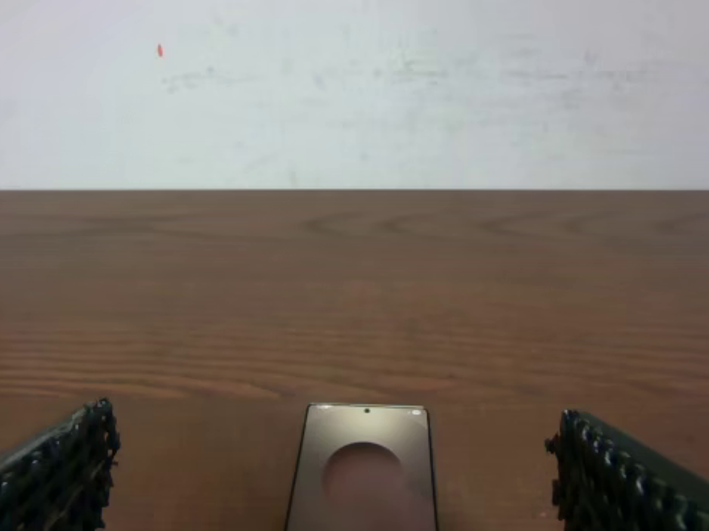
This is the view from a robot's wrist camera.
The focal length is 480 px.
**Question:** How should I move — left/right, up/down — so the gripper aims at the phone? Use a full sentence.
**Answer:** The in-plane displacement between the gripper axis and the phone amounts to 0.011 m to the right and 0.153 m down.

**Question:** How far away does the phone sit from the point where this was shot? Use a full sentence.
**Answer:** The phone is at a depth of 0.269 m.

